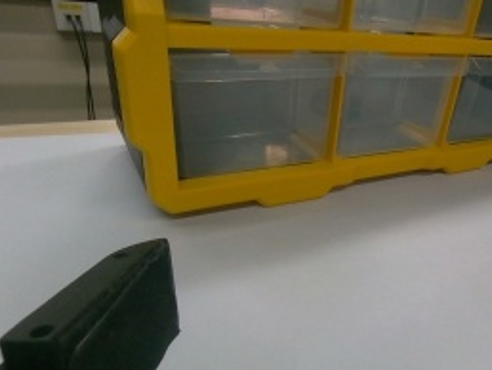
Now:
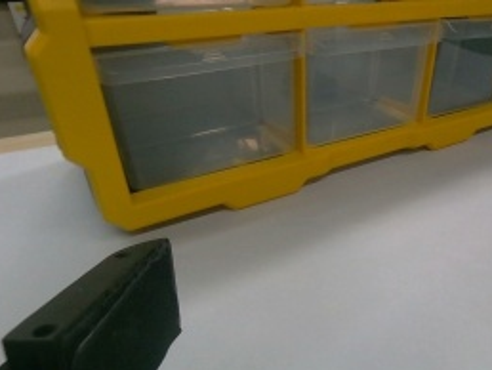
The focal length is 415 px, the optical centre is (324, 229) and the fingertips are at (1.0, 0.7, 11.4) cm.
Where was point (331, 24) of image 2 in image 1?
[369, 50]
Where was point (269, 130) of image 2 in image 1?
[301, 139]
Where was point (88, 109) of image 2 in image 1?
[157, 101]
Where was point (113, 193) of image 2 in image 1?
[164, 178]
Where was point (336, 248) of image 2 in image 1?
[356, 250]
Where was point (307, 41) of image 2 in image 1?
[349, 62]
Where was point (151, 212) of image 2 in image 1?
[194, 199]
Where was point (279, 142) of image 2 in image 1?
[310, 150]
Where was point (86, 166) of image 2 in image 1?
[146, 152]
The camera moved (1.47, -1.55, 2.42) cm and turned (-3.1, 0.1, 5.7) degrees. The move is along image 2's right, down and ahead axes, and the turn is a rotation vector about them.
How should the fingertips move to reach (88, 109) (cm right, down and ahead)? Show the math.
Match in image 1: (157, 101)
Lens distortion: small
Without the rotation = (157, 101) rotated by (3.1, -0.1, -5.7) degrees = (140, 94)
Parallax in x = 140 - 88 = 52 px
Pixels from centre = 140 - 324 = -184 px
Depth = (focal length * move right - pixels from centre * move ahead) / parallax = (415 * 1.47 - (-184) * 2.42) / 52 = (610.05 - (-445.28)) / 52 = 1055.33 / 52 = 20.3 cm
Right of the camera = (x - centre x) * depth / focal length = (88 - 324) * 20.3 / 415 = -11.5 cm
Down from the camera = (y - centre y) * depth / focal length = (109 - 229) * 20.3 / 415 = -5.9 cm
Offset = (right, down, depth) - fingertips = (-11.5, -5.9, 20.3) - (1.0, 0.7, 11.4) = (-12.5, -6.6, 8.9) cm
Would closing now pinch that exact spot? no
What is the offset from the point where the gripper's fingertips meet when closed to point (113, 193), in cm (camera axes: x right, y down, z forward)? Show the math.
Match in image 1: (164, 178)
Lens distortion: small
Without the rotation = (164, 178) rotated by (3.1, -0.1, -5.7) degrees = (157, 171)
Parallax in x = 157 - 113 = 44 px
Pixels from centre = 157 - 324 = -167 px
Depth = (focal length * move right - pixels from centre * move ahead) / parallax = (415 * 1.47 - (-167) * 2.42) / 44 = (610.05 - (-404.14)) / 44 = 1014.19 / 44 = 23.0 cm
Right of the camera = (x - centre x) * depth / focal length = (113 - 324) * 23.0 / 415 = -11.7 cm
Down from the camera = (y - centre y) * depth / focal length = (193 - 229) * 23.0 / 415 = -2.0 cm
Offset = (right, down, depth) - fingertips = (-11.7, -2.0, 23.0) - (1.0, 0.7, 11.4) = (-12.7, -2.7, 11.6) cm
Would closing now pinch that exact spot? no
